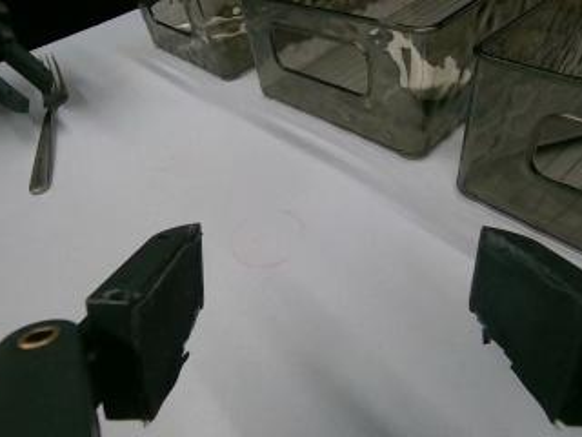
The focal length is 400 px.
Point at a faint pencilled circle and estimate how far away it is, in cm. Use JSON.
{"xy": [270, 233], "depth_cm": 21.3}
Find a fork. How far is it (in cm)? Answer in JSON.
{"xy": [55, 97], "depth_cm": 35.1}
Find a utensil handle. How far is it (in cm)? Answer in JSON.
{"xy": [42, 162], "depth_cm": 29.7}
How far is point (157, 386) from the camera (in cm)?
7.1
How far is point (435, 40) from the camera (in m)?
0.184
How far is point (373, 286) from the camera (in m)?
0.180
